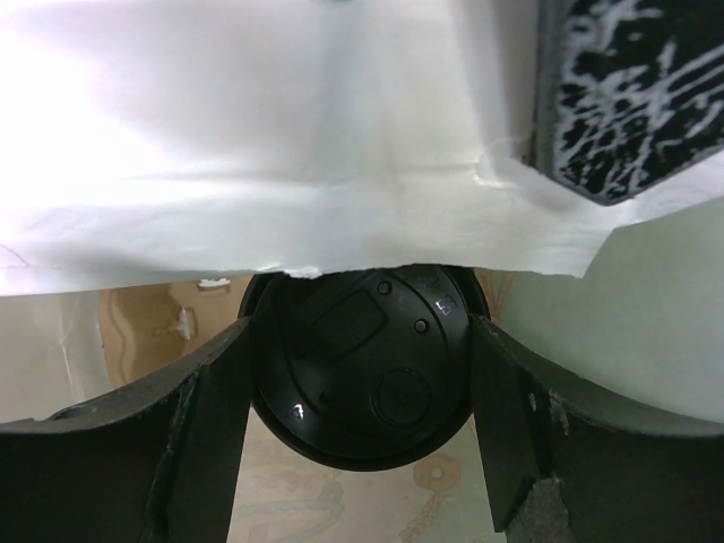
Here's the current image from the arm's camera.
- the spot at x=491, y=432 z-depth: 117 mm
- the spot at x=103, y=493 observed depth: 60 mm
- 3D distance between the spot at x=95, y=405 and the spot at x=467, y=335: 96 mm
- camera-nearest of the spot at x=467, y=335 and the spot at x=188, y=433: the spot at x=188, y=433
- the spot at x=367, y=276 / the spot at x=527, y=502 distance: 70 mm
- the spot at x=491, y=432 distance from the spot at x=188, y=433: 75 mm
